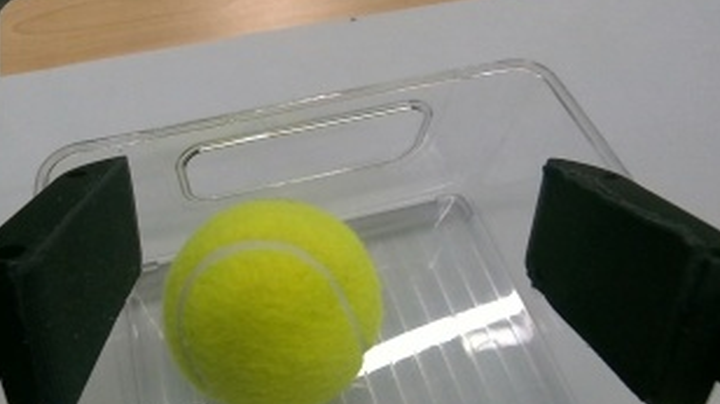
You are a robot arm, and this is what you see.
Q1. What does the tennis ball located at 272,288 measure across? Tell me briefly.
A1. 5.8 cm wide.

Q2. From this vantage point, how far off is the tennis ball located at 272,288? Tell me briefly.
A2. About 12.7 cm.

